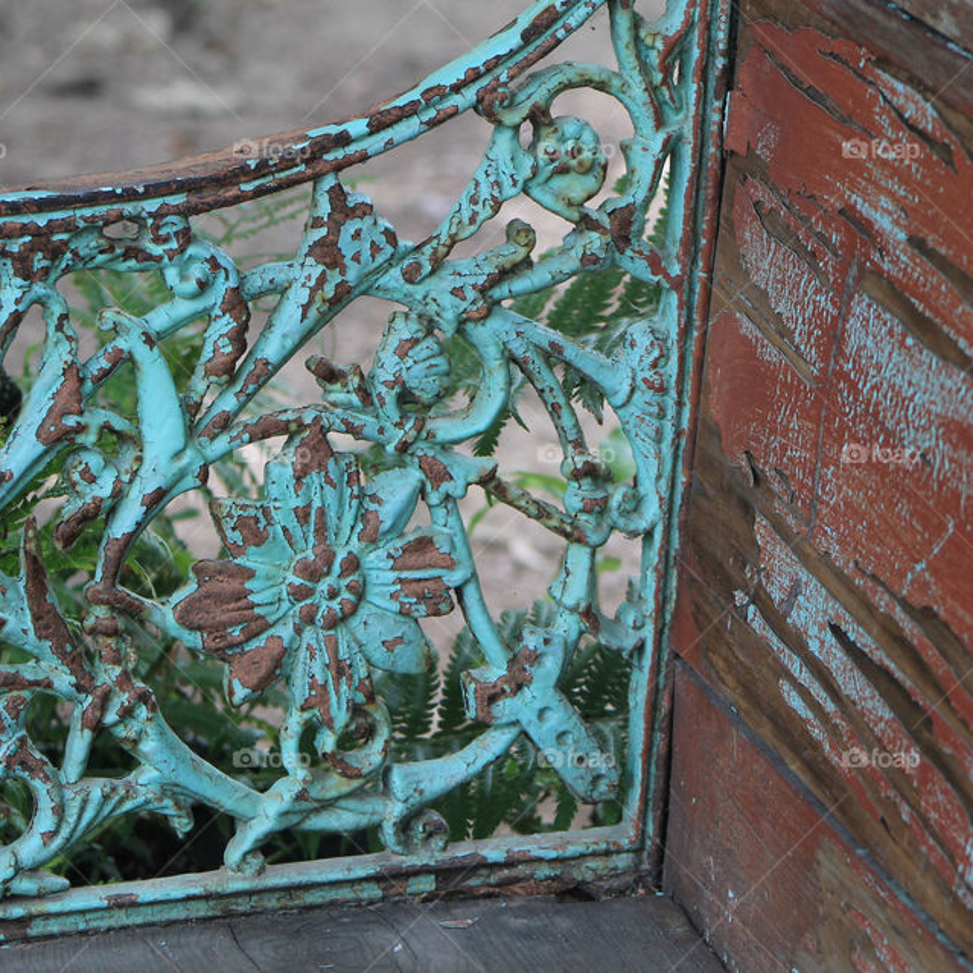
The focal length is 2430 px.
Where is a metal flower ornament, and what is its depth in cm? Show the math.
Location: (322, 582)
Edges: (230, 695), (413, 469)
Size in pixels = sqrt((413 - 230)^2 + (695 - 469)^2) = 291 px
Actual size: about 11.4 cm
Depth = focal length * actual size / size in pixels = 2430 * 11.4 / 291 = 95.2 cm
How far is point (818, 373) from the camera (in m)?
0.892
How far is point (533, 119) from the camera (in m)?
0.917
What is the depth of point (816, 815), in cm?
92.0
